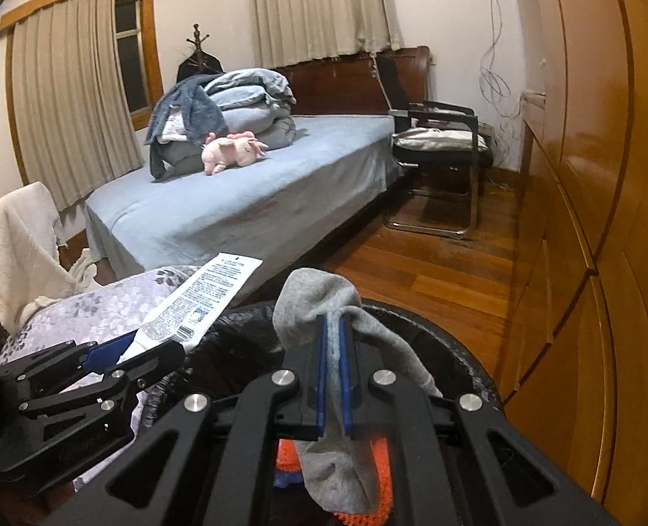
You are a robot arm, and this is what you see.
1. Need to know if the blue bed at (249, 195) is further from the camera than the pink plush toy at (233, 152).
nope
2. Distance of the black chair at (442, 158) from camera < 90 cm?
nope
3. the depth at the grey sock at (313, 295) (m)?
Roughly 0.136 m.
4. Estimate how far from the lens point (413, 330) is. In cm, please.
About 29.0 cm.
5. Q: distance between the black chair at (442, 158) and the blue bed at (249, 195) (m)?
I'd say 0.863 m.
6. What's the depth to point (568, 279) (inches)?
Point (568, 279) sits about 12.0 in away.
